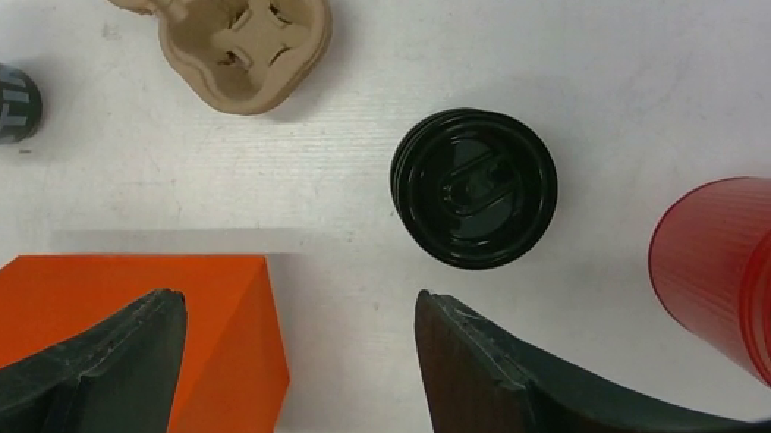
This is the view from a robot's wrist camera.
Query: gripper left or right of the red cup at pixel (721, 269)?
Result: Left
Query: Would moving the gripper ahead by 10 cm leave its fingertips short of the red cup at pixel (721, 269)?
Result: No
